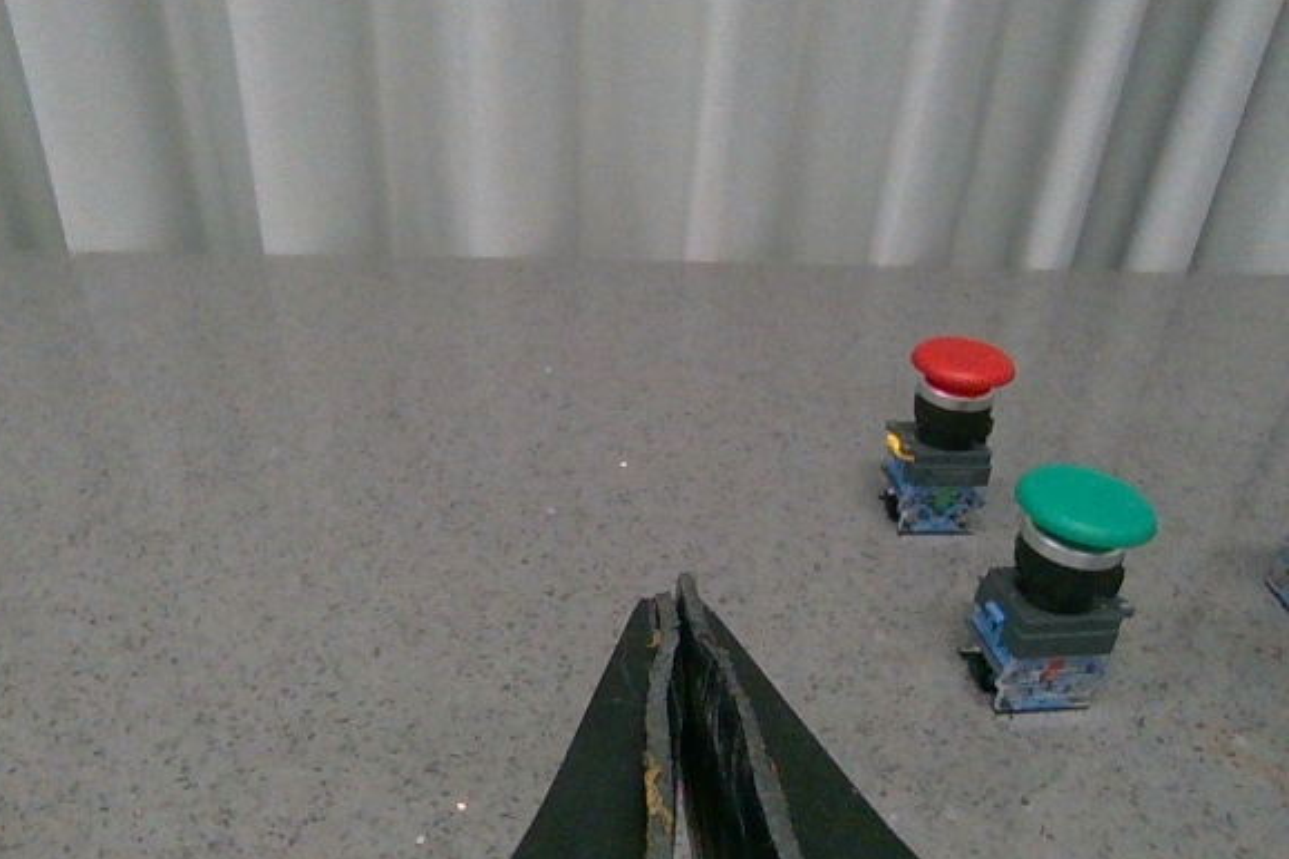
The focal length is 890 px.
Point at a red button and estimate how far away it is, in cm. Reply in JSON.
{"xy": [960, 364], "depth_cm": 34.0}
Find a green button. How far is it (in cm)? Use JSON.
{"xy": [1082, 505], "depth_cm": 26.0}
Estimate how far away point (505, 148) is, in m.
0.637
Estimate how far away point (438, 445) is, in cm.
43.5
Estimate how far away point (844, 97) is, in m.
0.625
